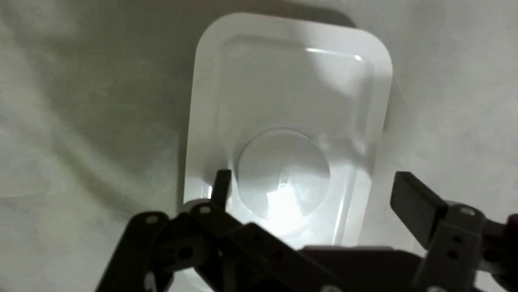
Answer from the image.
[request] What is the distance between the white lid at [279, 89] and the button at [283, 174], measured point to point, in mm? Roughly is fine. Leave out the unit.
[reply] 52
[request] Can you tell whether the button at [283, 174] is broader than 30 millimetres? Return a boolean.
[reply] True
